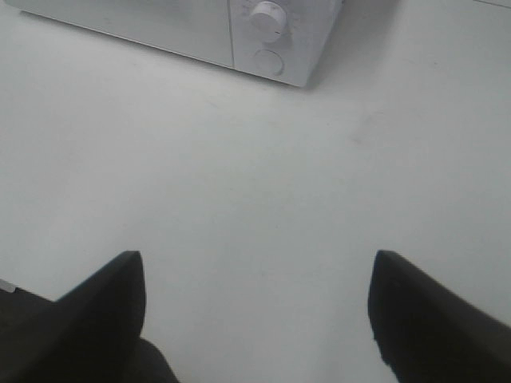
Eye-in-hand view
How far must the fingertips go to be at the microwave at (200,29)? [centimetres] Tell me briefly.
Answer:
About 39.9cm from the microwave at (200,29).
